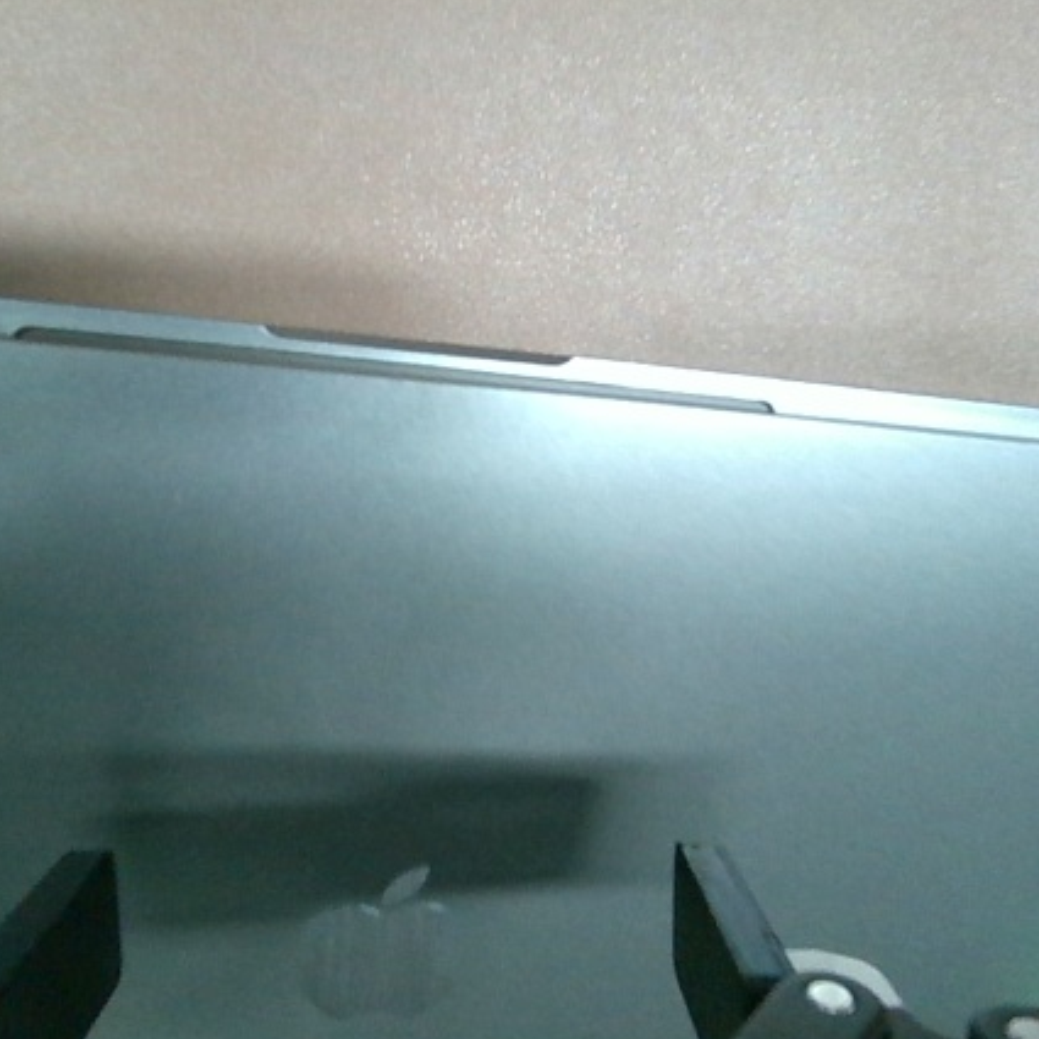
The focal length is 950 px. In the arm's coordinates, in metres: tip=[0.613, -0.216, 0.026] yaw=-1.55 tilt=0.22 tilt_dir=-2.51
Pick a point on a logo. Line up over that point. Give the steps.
Logo: pixel (385, 952)
Spot straight below the gripper: (395, 824)
Offset right in the picture ~ -0.004 m
Offset up in the picture ~ -0.029 m
Picture right, in the arm's axes = (cos(yaw), sin(yaw)) = (cos(-1.55), sin(-1.55)) = (0.021, -1.000)
Picture up, in the arm's axes = (-sin(yaw), cos(yaw)) = (1.000, 0.021)
Move = offset right * picture right + offset up * picture up = -0.004 * (0.021, -1.000) + (-0.029) * (1.000, 0.021) = (-0.029, 0.003) m
Goal = tip + move = (0.613, -0.216) + (-0.029, 0.003) = (0.584, -0.213) m
Length of the move = sqrt((-0.029)**2 + 0.003**2) = 0.029 m
Already lined up (within 0.02 m)? 0.029 >= 0.02, so no
